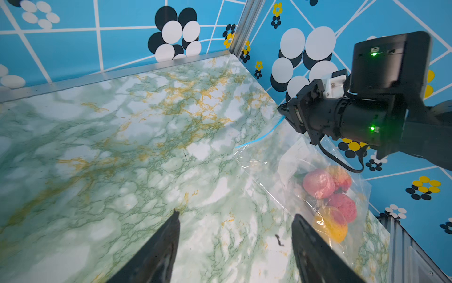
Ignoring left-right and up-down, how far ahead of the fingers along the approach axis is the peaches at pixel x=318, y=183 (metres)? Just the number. 0.22
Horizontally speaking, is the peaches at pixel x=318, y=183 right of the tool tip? Yes
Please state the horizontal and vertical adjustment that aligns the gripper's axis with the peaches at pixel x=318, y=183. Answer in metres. 0.20 to the right, 0.18 down
